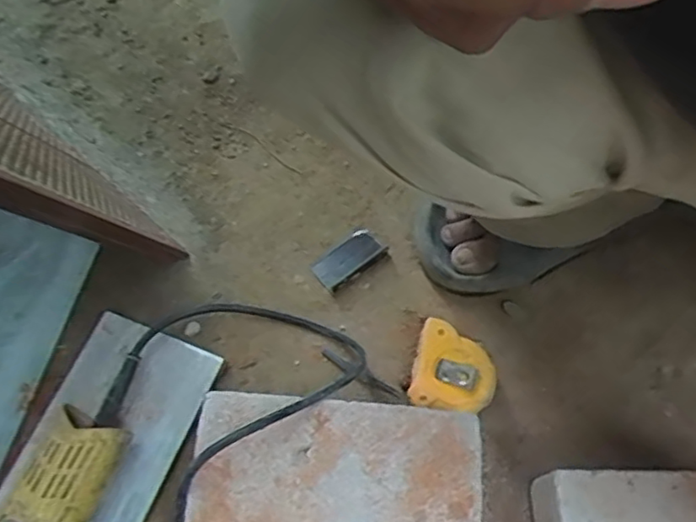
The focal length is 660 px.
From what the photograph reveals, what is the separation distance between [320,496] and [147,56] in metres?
0.497

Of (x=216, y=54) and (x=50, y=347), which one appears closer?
(x=50, y=347)

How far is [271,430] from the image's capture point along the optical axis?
45.9 centimetres

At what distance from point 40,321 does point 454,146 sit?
444 mm

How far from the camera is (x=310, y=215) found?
61.9 centimetres

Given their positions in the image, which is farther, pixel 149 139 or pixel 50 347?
pixel 149 139

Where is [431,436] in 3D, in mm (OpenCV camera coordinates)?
(58, 122, 458)

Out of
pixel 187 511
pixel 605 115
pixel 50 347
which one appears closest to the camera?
pixel 605 115

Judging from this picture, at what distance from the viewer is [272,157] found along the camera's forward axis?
2.115 feet

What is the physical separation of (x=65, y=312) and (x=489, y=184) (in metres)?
0.444

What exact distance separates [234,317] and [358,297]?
0.360 feet

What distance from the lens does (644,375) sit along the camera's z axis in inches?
21.65

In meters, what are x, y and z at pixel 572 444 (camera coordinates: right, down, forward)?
(0.181, 0.148, 0.532)

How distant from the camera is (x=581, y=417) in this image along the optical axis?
0.541 meters

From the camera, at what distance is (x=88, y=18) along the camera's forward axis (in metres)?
0.731

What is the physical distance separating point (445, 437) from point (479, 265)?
0.165 m

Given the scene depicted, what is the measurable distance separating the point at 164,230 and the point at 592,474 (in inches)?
16.00

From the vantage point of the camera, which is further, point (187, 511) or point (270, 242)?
point (270, 242)

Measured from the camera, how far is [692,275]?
590 millimetres

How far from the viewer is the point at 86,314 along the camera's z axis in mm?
569

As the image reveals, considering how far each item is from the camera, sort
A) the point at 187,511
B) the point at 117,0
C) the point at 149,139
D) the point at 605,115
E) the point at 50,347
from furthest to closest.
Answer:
the point at 117,0 → the point at 149,139 → the point at 50,347 → the point at 187,511 → the point at 605,115

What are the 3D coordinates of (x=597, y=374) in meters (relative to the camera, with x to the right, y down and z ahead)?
(0.210, 0.095, 0.556)

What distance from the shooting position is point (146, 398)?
1.773ft
